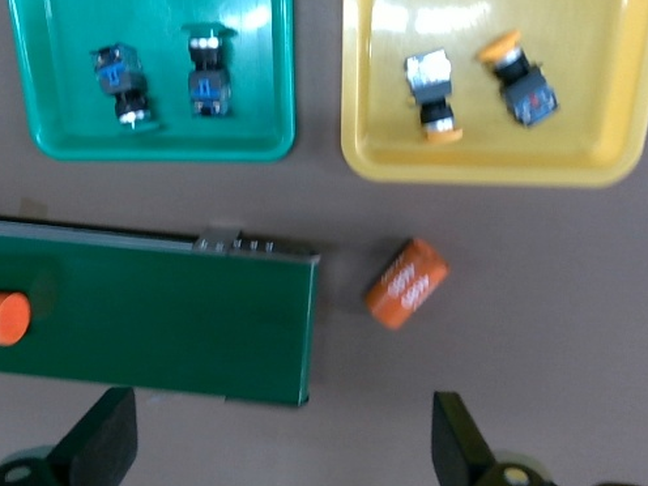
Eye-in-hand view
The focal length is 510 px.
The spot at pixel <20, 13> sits 44 centimetres from the camera.
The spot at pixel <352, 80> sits 44 centimetres from the camera.
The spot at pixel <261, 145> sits 47 centimetres from the camera.
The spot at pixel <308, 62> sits 46 centimetres from the camera.
